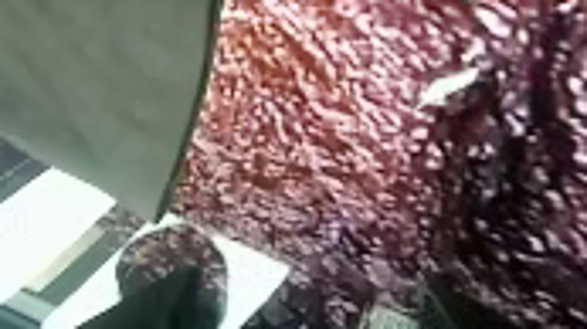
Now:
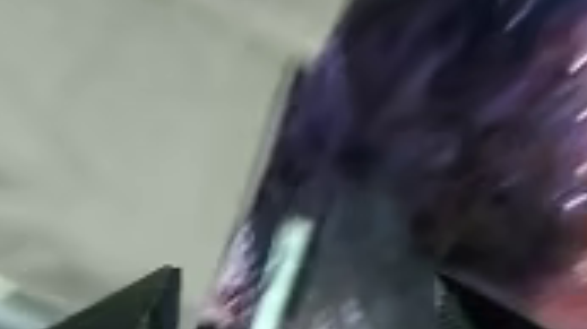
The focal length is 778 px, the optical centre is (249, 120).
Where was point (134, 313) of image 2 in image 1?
on the gripper
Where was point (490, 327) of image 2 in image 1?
on the gripper
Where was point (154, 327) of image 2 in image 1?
on the gripper
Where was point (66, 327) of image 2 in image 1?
on the gripper
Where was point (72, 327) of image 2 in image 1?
on the gripper
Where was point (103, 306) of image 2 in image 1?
on the gripper
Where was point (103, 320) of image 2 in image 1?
on the gripper
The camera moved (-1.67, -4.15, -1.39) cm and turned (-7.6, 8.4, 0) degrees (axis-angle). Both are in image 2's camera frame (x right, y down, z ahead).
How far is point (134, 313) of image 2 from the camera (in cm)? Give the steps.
Same point in image 1: it moves with the camera, so can't triangulate
Estimated depth ≈ 13.6 cm
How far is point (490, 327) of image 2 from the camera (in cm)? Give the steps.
Same point in image 1: it moves with the camera, so can't triangulate
Estimated depth ≈ 13.0 cm
